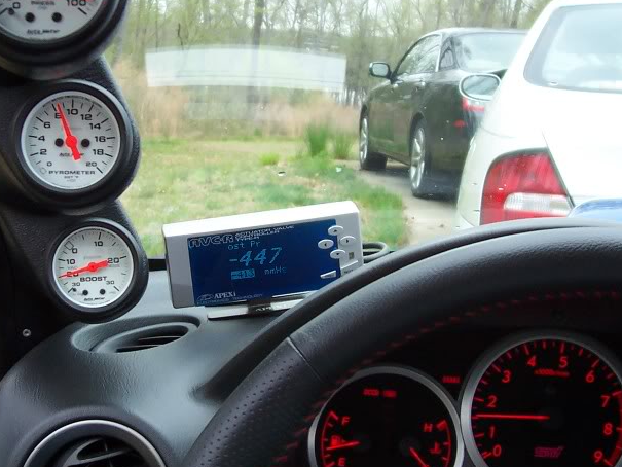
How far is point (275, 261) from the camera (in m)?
0.70
